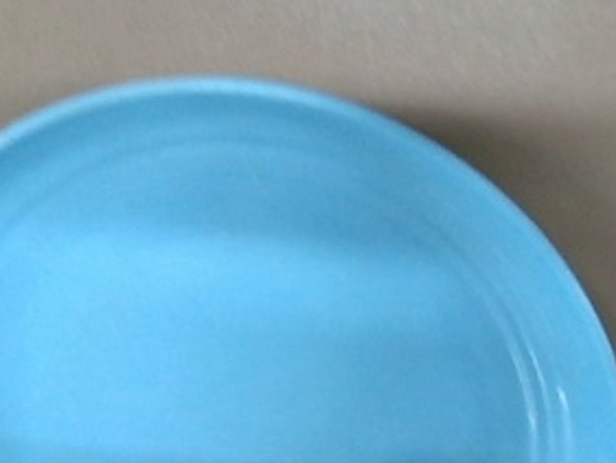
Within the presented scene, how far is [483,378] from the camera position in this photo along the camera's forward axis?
210 mm

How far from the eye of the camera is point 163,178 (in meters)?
0.21

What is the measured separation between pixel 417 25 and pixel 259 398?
0.327 ft

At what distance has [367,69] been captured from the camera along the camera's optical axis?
0.20 meters

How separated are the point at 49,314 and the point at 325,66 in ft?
0.31

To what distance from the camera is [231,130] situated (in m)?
0.20

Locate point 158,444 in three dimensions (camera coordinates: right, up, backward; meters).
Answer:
(-0.041, -0.058, -0.226)

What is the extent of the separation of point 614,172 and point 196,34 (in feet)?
0.34

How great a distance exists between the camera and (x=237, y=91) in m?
0.18

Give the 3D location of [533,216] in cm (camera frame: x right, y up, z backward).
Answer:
(5.4, 0.3, -20.8)

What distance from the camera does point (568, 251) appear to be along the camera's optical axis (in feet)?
0.69

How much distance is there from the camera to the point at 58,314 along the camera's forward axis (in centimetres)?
22.1

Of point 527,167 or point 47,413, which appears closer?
point 527,167

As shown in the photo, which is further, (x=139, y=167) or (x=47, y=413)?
(x=47, y=413)

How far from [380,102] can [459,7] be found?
2.7 cm

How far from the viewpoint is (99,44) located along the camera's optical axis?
0.21 metres
